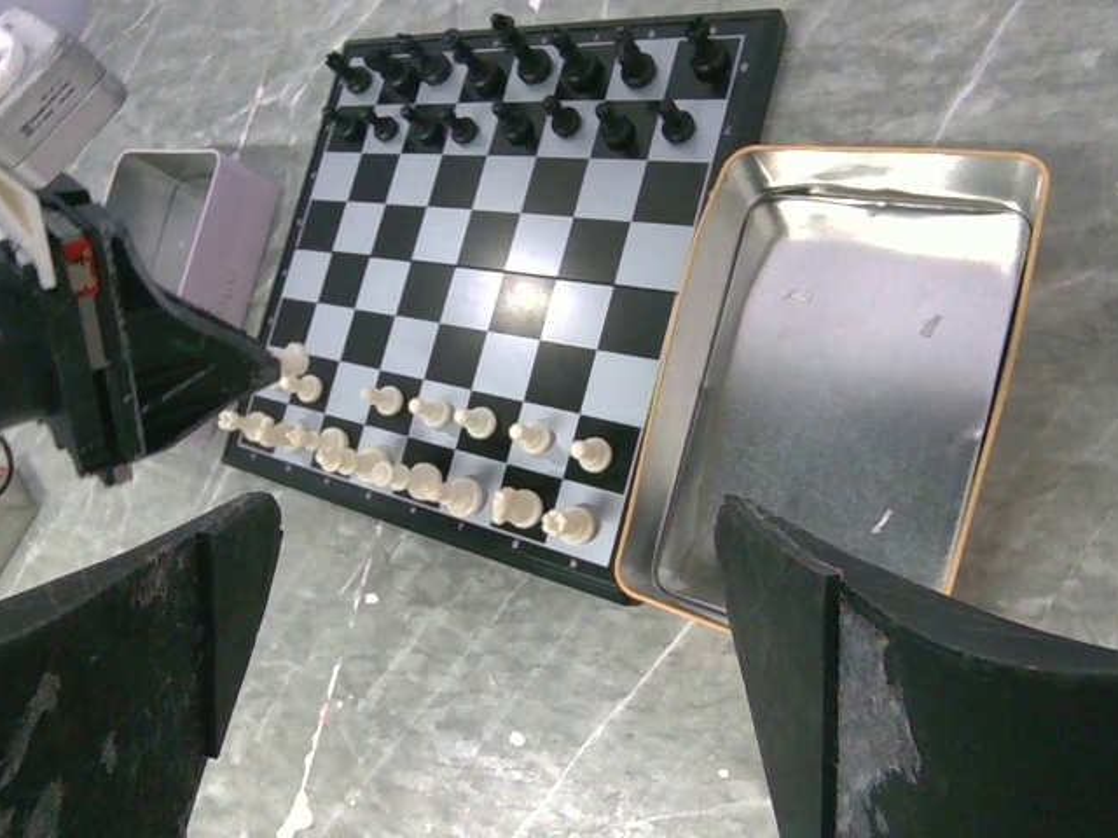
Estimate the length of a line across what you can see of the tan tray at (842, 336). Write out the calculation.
Real size ~ 12.9 cm
Edge pixels: (666, 343), (996, 420)
Size in pixels = sqrt((996 - 666)**2 + (420 - 343)**2) = 339 px
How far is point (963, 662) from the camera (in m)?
0.065
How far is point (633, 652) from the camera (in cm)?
34.4
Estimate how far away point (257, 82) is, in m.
0.555
